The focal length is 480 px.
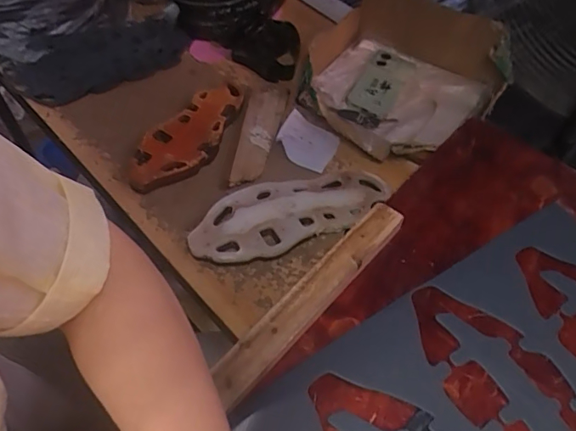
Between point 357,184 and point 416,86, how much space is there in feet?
0.795

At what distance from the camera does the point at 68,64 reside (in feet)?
2.780

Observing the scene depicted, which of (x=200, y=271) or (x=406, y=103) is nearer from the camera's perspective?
(x=200, y=271)

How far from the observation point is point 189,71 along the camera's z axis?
89.2cm

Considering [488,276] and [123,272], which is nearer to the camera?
[123,272]

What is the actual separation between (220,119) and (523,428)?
60.0 cm

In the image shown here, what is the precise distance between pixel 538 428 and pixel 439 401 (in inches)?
3.26

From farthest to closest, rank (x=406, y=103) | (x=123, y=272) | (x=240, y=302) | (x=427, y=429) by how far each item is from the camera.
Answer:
(x=406, y=103)
(x=240, y=302)
(x=427, y=429)
(x=123, y=272)

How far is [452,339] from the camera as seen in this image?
1.462 ft

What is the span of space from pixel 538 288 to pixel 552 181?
0.142 metres

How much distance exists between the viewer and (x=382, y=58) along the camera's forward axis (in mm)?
877

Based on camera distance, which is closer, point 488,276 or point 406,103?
point 488,276

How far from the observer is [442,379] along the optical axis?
0.420 m

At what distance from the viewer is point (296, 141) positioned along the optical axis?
2.642ft

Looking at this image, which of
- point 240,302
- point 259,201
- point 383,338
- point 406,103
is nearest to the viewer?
point 383,338

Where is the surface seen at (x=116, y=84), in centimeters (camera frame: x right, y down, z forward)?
(-30.1, -23.1, 84.3)

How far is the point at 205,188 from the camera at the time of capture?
731 mm

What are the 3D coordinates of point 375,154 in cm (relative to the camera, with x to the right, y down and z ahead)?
(14.0, -9.8, 77.0)

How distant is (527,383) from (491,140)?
28.9 cm

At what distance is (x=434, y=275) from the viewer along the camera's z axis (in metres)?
0.483

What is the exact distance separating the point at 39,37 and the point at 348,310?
2.464 feet

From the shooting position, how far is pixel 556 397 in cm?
41.7

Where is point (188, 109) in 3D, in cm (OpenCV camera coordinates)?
(-16.6, -17.6, 79.8)
